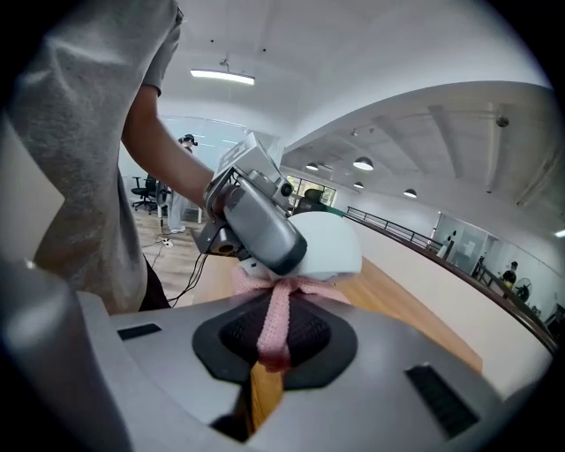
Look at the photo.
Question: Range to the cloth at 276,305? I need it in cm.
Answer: 8.9 centimetres

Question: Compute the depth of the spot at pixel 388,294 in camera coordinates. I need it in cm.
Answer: 51.4 centimetres

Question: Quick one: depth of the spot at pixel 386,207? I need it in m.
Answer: 5.055 metres

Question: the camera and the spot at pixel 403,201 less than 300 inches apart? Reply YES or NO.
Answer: YES

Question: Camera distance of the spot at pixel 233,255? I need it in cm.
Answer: 18.7 centimetres

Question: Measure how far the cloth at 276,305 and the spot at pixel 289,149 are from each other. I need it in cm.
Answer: 399.4 centimetres

